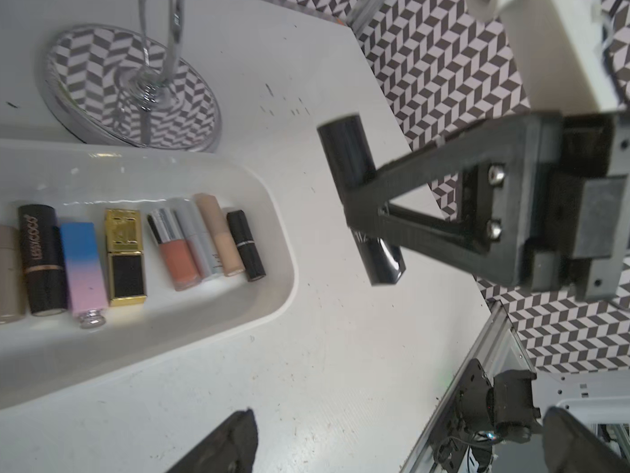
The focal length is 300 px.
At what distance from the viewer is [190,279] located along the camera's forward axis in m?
0.34

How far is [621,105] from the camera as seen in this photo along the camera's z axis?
0.09 m

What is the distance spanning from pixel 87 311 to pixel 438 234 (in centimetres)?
29.5

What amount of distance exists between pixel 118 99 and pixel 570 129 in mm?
409

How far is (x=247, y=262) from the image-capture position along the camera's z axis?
37.3 centimetres

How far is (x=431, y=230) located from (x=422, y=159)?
0.03m

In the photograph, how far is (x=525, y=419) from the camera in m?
0.35

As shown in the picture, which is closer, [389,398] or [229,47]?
[389,398]

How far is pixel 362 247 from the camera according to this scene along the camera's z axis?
153 mm

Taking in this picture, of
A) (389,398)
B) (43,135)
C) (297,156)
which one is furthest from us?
(297,156)

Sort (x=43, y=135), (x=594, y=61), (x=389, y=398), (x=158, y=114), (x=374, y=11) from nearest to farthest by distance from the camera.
(x=594, y=61) → (x=43, y=135) → (x=158, y=114) → (x=389, y=398) → (x=374, y=11)

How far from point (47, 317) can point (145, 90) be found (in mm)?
230

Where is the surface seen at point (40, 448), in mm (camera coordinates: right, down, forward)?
(-191, 142, 263)

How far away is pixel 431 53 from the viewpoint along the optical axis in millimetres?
620

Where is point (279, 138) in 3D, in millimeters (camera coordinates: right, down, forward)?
(-47, -139, 493)

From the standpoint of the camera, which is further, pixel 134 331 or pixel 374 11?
pixel 374 11

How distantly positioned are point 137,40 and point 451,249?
435 millimetres

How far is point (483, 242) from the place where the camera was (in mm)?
117

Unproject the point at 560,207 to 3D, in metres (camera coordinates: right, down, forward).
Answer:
(0.090, -0.011, 0.095)

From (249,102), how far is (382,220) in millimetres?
412

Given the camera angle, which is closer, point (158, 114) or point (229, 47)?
point (158, 114)

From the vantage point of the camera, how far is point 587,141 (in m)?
0.09

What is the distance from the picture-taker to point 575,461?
0.06 m
